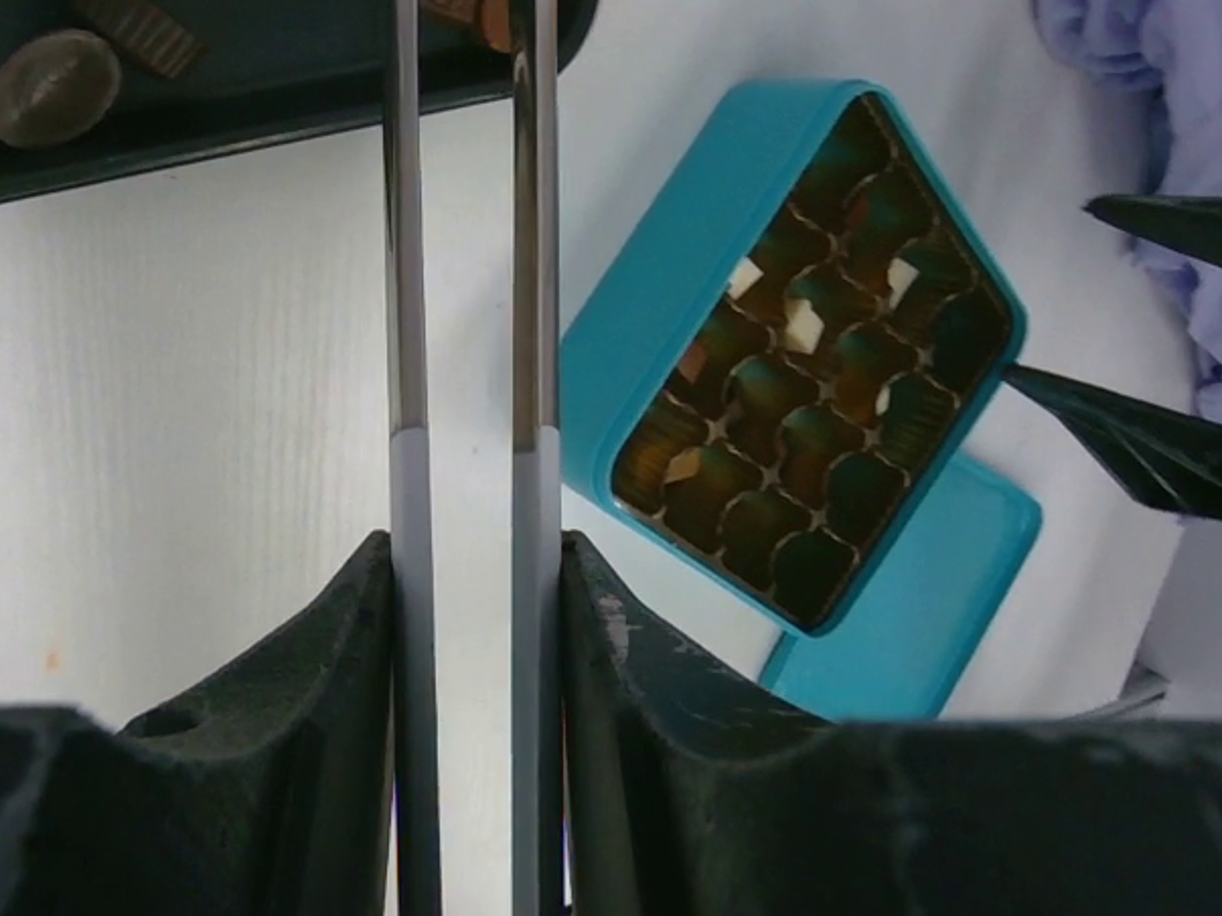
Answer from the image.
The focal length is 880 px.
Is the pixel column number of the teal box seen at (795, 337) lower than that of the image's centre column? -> no
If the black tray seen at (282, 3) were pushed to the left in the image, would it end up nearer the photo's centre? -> no
